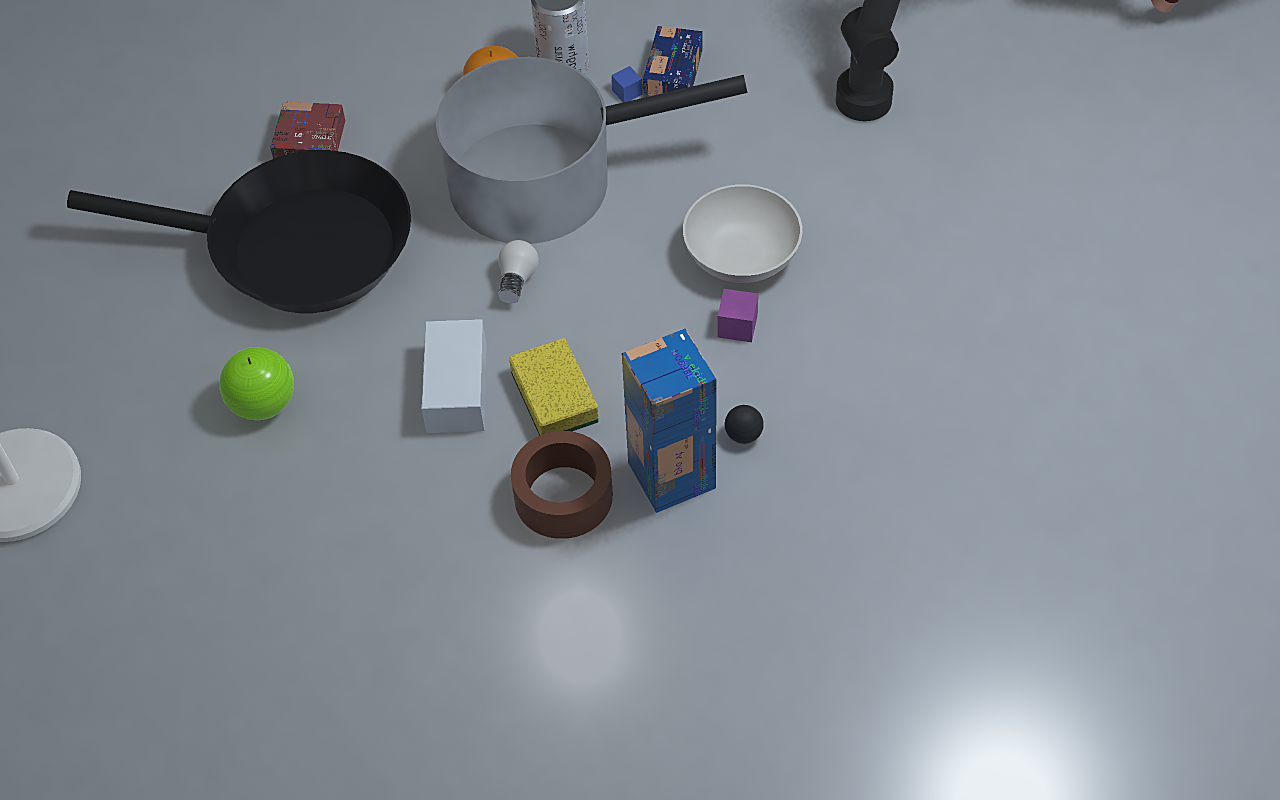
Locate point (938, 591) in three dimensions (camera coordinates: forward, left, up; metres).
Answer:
(2.009, -0.311, -0.200)

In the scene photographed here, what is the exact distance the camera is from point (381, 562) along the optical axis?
2048mm

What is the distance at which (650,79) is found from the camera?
2401mm

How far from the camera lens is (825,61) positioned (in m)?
2.46

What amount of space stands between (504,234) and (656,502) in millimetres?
423

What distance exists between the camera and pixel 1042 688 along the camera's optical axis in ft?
6.37

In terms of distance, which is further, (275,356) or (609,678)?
(275,356)

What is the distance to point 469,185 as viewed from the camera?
2.24m

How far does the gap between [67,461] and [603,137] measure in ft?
2.32

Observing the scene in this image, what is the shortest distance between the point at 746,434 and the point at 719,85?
433 millimetres

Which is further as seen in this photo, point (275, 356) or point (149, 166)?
point (149, 166)

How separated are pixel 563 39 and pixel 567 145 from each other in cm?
13.2

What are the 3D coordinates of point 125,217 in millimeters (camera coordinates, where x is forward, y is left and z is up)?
(2273, 607, 215)

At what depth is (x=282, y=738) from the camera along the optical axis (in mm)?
1932

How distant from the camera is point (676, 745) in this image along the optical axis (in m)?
1.92

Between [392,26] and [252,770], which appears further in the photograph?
[392,26]

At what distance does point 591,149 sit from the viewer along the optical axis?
7.308ft
